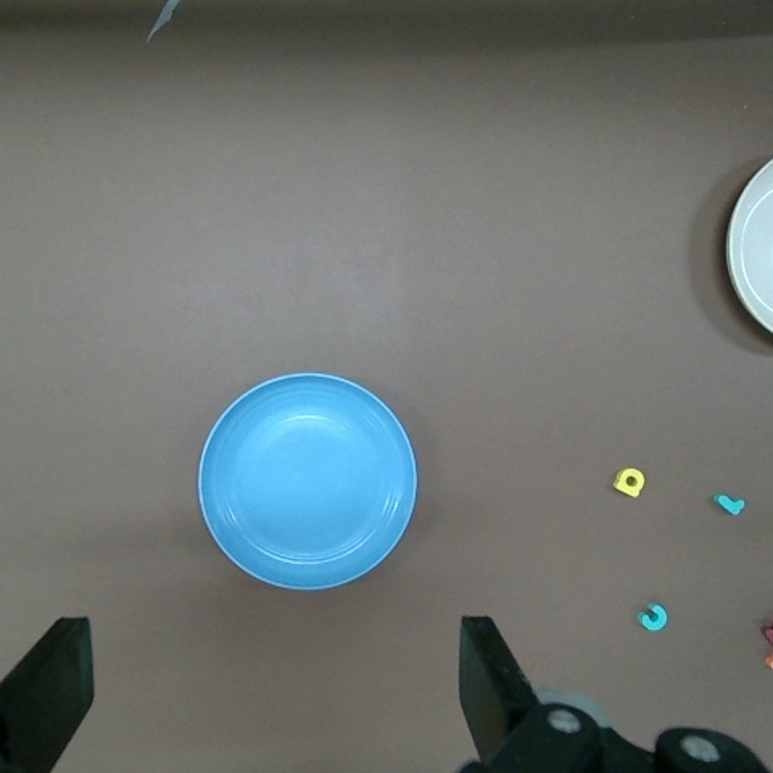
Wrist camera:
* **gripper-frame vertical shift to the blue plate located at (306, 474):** down by 49 millimeters
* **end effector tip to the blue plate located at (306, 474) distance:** 418 millimeters
